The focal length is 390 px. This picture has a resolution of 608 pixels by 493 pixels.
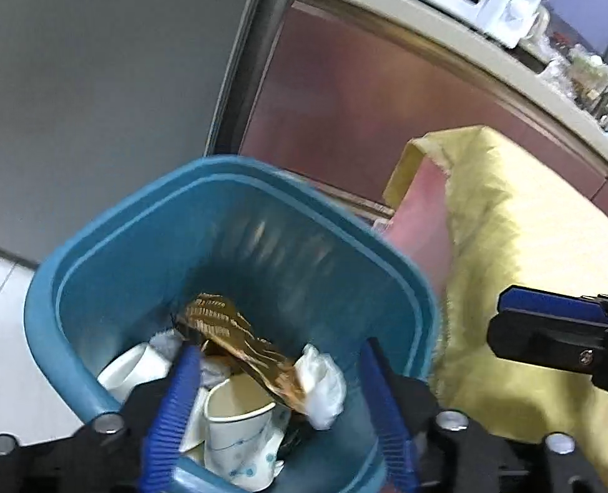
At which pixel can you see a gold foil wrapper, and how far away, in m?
(241, 341), 0.262 m

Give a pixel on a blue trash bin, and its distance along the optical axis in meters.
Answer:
[100, 278], 0.200 meters

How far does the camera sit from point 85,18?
1.325ft

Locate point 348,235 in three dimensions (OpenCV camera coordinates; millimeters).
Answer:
(31, -7, 266)

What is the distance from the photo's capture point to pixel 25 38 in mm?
410

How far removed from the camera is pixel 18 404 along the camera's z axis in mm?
592

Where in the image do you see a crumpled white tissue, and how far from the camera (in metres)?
(322, 387), 0.251 metres

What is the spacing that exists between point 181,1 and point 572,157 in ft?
2.389

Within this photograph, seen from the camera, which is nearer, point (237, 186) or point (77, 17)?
point (237, 186)

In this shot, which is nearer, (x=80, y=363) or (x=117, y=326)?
(x=80, y=363)

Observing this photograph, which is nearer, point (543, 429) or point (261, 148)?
point (543, 429)

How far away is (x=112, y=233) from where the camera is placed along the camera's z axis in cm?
19.3

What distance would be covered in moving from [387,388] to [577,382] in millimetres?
131

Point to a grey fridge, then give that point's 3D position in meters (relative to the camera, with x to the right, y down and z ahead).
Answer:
(88,35), at (-0.301, -0.303, 0.423)

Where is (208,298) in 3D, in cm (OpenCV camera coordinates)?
(-7.4, 4.0, 29.1)

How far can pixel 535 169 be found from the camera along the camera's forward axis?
36.4 centimetres

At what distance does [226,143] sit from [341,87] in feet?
0.763

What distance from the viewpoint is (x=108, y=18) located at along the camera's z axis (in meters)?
0.408

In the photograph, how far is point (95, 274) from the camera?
0.192 metres

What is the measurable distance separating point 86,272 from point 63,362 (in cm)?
7.1

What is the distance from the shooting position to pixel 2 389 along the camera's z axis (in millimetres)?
593

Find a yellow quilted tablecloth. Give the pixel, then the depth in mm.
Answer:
(537, 247), 232 mm
